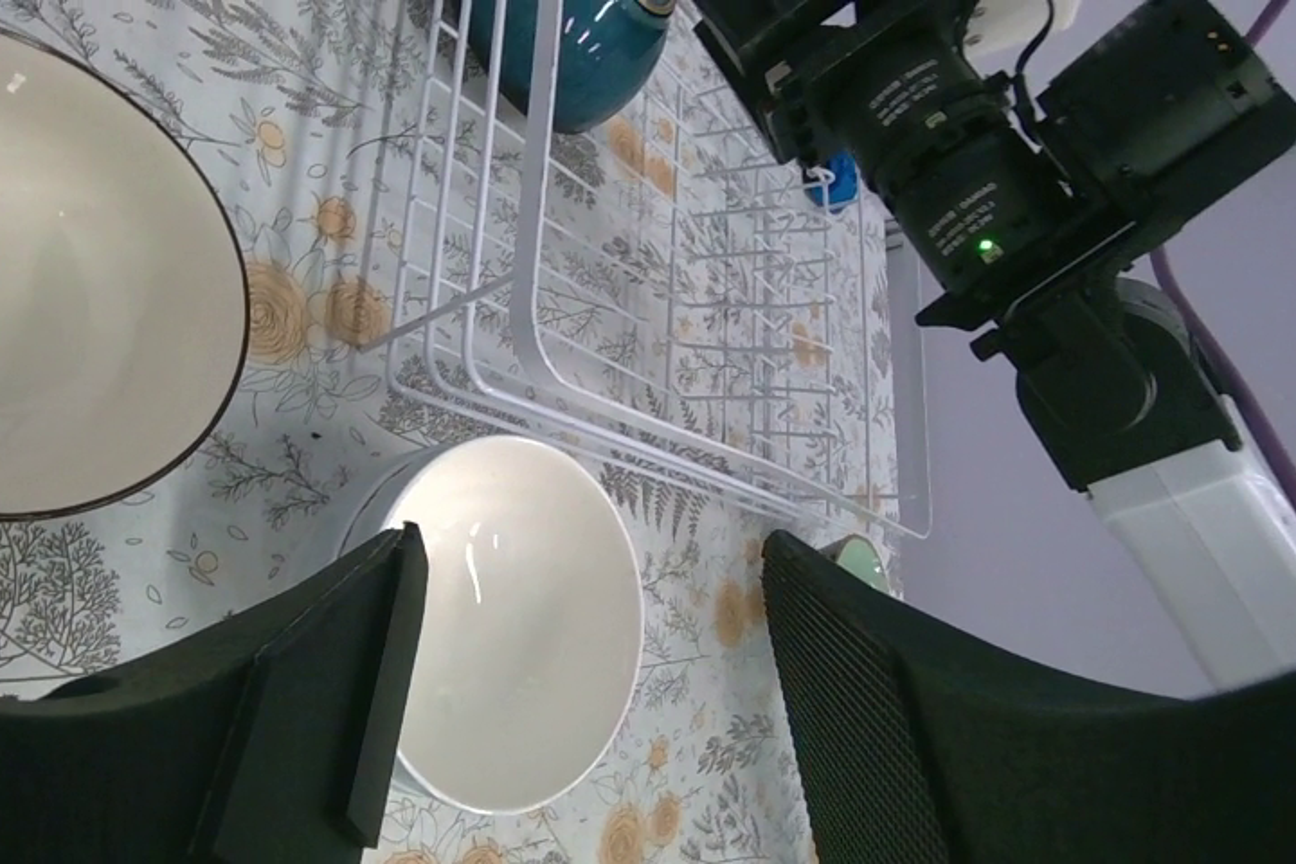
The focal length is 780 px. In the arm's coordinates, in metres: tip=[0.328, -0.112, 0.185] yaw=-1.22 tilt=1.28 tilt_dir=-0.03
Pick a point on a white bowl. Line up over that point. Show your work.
White bowl: pixel (42, 279)
Spot straight below the gripper: (179, 567)
Error right in the picture ≈ -0.052 m
Error up in the picture ≈ 0.083 m
Picture right, in the arm's axes = (cos(yaw), sin(yaw)) = (cos(-1.22), sin(-1.22)) = (0.344, -0.939)
Picture up, in the arm's axes = (-sin(yaw), cos(yaw)) = (0.939, 0.344)
Move = error right × picture right + error up × picture up = -0.052 × (0.344, -0.939) + 0.083 × (0.939, 0.344) = (0.060, 0.077) m
New position = tip + move = (0.328, -0.112) + (0.060, 0.077) = (0.388, -0.035) m
Distance to move = √(0.060² + 0.077²) = 0.098 m
Lined up to begin with (within 0.02 m)? 0.098 ≥ 0.02, so no
